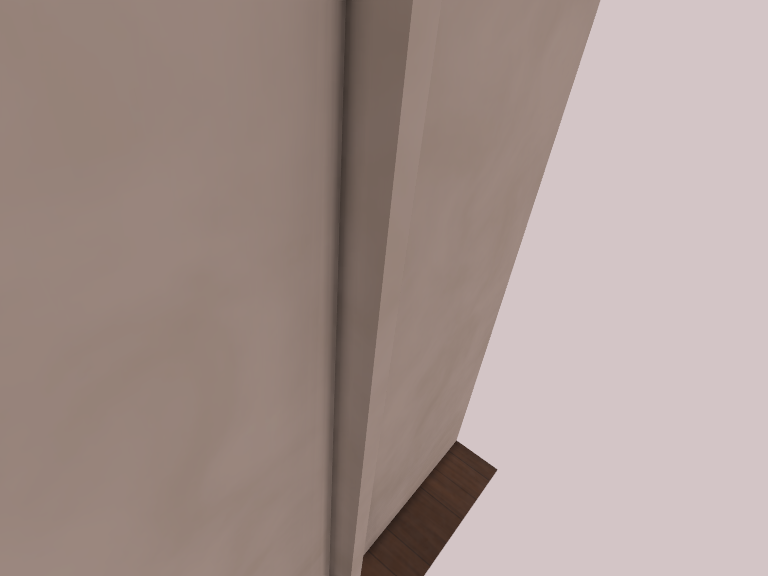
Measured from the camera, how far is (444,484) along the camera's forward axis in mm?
2467

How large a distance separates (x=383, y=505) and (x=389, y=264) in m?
1.530

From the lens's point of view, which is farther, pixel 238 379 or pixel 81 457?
pixel 238 379

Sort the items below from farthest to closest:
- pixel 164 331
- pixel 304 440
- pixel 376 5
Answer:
pixel 304 440 → pixel 164 331 → pixel 376 5

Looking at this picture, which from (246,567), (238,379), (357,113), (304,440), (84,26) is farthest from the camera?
(246,567)

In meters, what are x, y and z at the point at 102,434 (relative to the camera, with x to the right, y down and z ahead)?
(-0.358, 0.187, 0.636)

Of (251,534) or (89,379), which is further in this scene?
(251,534)

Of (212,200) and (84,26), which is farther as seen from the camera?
(212,200)

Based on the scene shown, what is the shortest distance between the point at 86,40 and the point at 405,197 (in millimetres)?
449

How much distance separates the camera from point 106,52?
431mm

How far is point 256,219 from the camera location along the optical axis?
0.673 m

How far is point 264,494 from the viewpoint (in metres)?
1.099

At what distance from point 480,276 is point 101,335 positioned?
1217 millimetres

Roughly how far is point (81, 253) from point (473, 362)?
1.777m

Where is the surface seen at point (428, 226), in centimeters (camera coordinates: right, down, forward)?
(9.9, -13.7, 111.4)

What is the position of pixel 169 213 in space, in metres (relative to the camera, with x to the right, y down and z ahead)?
(-0.240, -0.083, 0.559)

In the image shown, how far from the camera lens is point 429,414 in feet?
6.329

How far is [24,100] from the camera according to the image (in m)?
0.400

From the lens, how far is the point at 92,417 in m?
0.610

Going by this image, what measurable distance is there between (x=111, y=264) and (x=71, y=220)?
6.9 centimetres

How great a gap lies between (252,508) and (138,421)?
1.664ft

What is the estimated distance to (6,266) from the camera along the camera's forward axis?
44.9 centimetres

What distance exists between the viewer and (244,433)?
910 mm
